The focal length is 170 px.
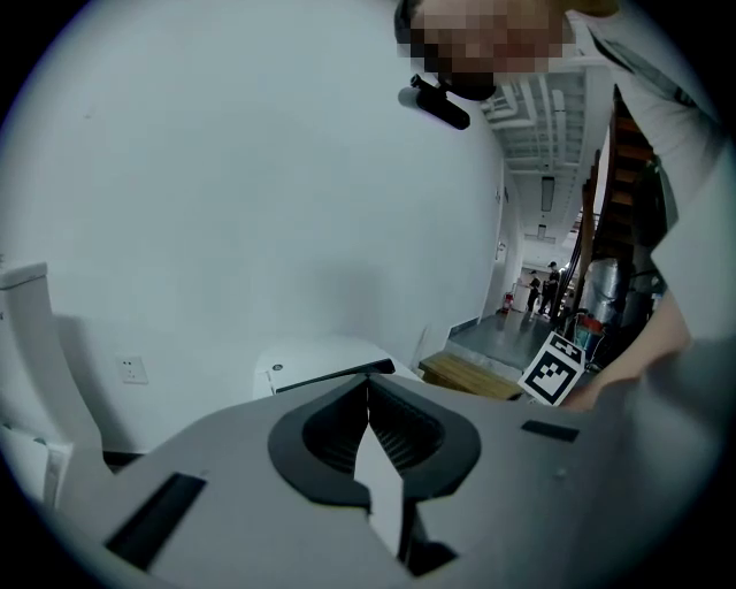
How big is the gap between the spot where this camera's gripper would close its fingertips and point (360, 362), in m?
0.32

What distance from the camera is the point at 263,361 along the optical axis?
1.103ft

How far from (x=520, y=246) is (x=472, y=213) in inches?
123.23

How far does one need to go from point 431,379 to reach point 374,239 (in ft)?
2.98

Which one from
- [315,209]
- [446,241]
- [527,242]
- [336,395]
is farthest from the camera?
[527,242]

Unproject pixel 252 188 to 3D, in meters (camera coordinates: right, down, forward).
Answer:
(-0.272, -0.244, 0.324)

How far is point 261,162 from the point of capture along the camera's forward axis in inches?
12.48

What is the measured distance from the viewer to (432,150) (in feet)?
2.22

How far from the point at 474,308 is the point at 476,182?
1.11m

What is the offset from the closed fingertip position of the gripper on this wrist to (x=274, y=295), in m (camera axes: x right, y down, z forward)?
(-0.255, -0.047, 0.310)

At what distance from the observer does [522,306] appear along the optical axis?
3.37 meters

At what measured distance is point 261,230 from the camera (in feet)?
1.20

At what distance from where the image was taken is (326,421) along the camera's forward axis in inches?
2.67

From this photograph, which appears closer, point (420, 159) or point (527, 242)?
point (420, 159)

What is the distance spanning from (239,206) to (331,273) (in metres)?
0.30

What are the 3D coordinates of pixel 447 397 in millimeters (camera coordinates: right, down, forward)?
(38, 50, 71)

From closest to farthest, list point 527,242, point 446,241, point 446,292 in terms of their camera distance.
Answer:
point 446,241 → point 446,292 → point 527,242

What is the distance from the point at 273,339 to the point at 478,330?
1.79 m

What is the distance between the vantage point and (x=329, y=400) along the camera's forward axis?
0.07 meters

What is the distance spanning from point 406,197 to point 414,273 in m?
0.33

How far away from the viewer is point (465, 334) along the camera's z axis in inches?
55.53

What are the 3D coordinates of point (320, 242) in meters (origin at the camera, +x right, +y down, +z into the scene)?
(-0.137, -0.143, 0.469)

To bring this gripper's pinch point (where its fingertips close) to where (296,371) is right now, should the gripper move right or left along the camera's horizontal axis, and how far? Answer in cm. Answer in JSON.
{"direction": "left", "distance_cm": 15.8}

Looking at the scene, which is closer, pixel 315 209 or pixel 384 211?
pixel 315 209

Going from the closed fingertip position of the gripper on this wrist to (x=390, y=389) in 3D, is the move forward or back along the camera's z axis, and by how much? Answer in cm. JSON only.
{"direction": "back", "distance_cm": 2.6}

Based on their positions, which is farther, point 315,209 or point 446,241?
point 446,241

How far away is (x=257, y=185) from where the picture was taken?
0.33 metres
